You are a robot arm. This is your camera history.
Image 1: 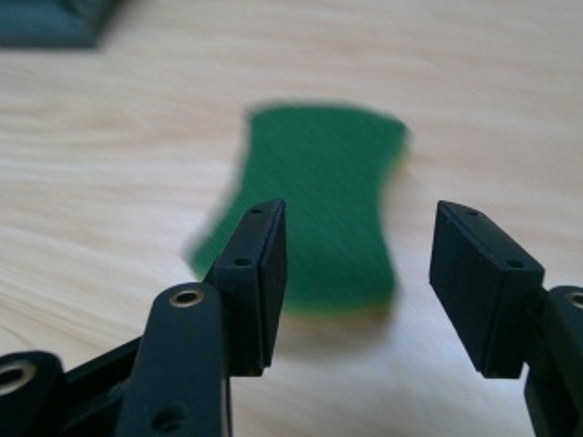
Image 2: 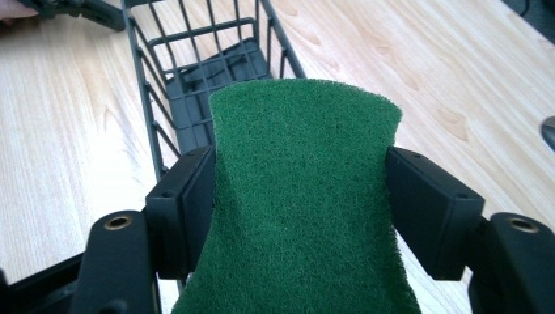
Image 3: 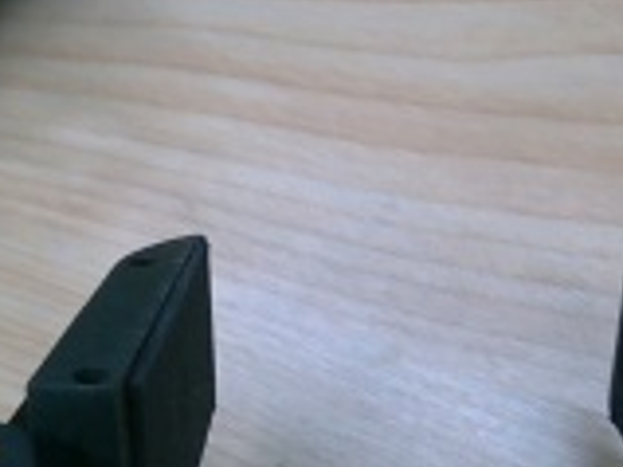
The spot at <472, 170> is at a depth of 14.2 cm.
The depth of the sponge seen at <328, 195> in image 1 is 15.4 cm.
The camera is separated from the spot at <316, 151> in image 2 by 9.3 cm.
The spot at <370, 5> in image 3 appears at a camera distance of 16.8 cm.
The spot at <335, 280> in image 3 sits 13.3 cm from the camera.
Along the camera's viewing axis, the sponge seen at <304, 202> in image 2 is 8.8 cm out.
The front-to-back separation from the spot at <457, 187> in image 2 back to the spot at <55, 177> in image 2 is 16.8 cm.
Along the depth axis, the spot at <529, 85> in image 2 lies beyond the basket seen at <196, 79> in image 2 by 4.2 cm.
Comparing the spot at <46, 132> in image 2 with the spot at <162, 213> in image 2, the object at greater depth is the spot at <46, 132> in image 2.
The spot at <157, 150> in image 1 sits 22.1 cm from the camera.
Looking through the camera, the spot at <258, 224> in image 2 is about 8.6 cm away.
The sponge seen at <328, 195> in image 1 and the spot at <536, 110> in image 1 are 14.6 cm apart.
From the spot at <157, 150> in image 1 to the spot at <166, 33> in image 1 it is 13.0 cm.
